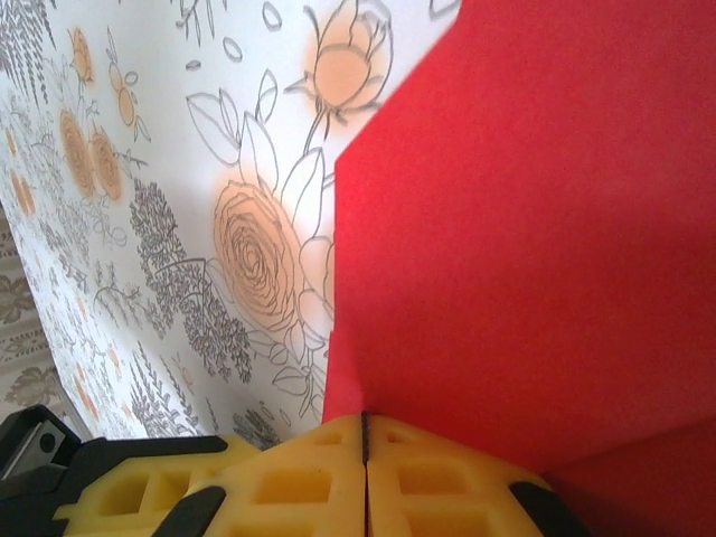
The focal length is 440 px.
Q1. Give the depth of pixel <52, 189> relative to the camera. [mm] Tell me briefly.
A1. In this image, the depth of pixel <52, 189> is roughly 262 millimeters.

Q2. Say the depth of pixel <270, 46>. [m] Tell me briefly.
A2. Seen from the camera, pixel <270, 46> lies at a depth of 0.083 meters.

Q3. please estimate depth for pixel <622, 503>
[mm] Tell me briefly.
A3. Seen from the camera, pixel <622, 503> lies at a depth of 59 millimeters.

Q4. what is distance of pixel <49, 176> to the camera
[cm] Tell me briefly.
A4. Relative to the camera, pixel <49, 176> sits at a depth of 25.5 centimeters.

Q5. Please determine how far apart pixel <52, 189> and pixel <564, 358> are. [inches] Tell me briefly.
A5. Straight-line distance, pixel <52, 189> to pixel <564, 358>: 11.9 inches.

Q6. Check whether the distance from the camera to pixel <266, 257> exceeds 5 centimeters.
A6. yes

